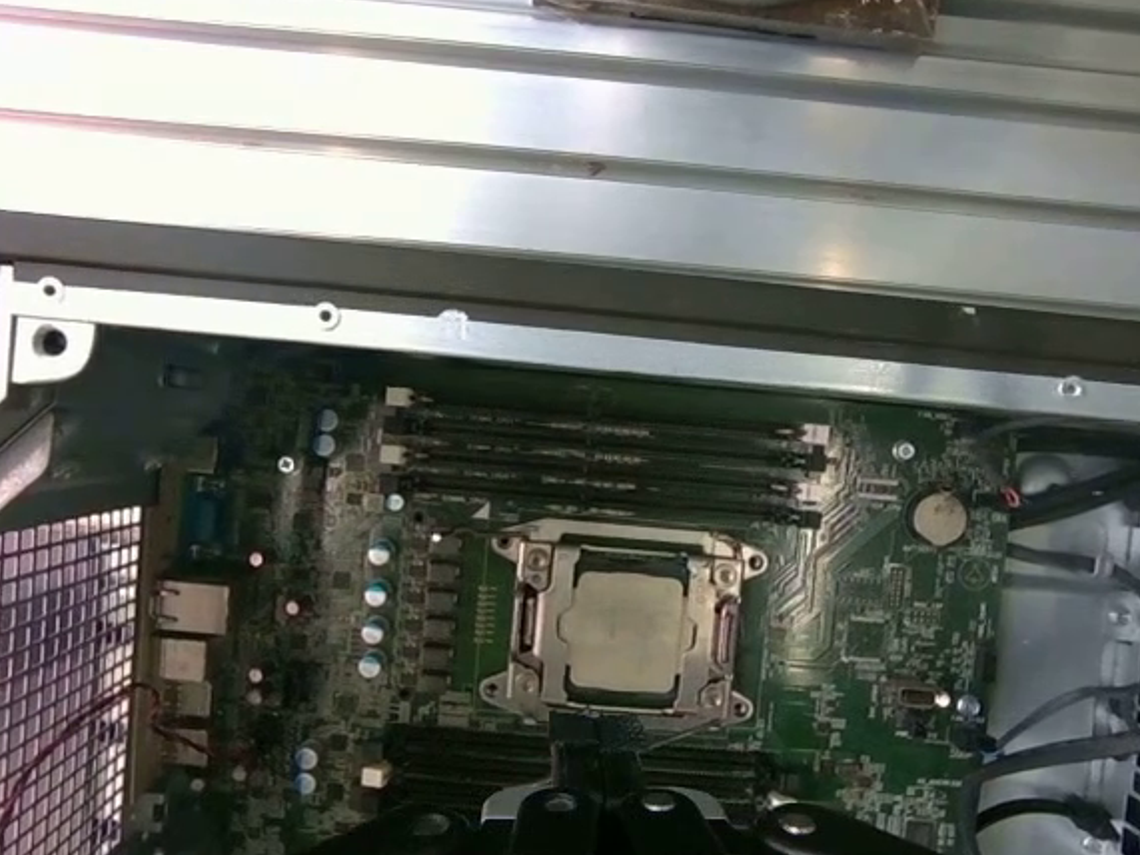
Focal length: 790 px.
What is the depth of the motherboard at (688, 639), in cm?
28.7
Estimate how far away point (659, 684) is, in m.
0.29
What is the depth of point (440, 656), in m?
0.29
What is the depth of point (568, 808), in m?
0.11
